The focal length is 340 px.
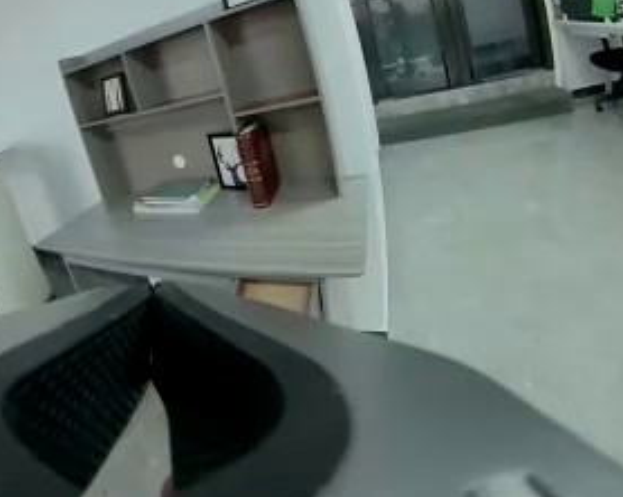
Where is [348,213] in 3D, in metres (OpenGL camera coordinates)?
(0.094, 0.085, -0.919)

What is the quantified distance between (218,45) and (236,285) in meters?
0.653

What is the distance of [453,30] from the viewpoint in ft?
10.112

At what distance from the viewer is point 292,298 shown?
2.787ft

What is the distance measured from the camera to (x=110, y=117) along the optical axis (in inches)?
40.99

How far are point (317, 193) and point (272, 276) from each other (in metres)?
0.362

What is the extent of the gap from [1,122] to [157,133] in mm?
1050

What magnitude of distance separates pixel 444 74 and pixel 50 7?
3.588 m

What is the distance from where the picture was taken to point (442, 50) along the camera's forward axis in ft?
10.533

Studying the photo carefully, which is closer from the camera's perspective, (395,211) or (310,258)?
(310,258)

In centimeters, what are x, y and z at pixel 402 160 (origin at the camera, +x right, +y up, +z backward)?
(79.7, 70.6, -303.2)

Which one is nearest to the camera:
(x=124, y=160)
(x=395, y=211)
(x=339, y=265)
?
(x=339, y=265)

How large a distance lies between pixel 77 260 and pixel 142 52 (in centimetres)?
75.1

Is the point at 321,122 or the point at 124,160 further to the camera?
the point at 124,160

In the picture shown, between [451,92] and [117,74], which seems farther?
[451,92]

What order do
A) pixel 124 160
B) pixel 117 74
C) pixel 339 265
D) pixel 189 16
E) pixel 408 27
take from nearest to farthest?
pixel 339 265, pixel 189 16, pixel 117 74, pixel 124 160, pixel 408 27

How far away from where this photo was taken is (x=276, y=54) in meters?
0.902

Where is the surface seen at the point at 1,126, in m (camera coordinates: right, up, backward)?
(-1.586, 0.541, -1.183)

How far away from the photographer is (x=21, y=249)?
115.9 centimetres

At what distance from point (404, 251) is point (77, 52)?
1.927 m

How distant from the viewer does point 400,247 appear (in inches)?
82.44

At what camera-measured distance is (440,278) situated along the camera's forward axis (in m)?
1.831

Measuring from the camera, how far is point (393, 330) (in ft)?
5.310
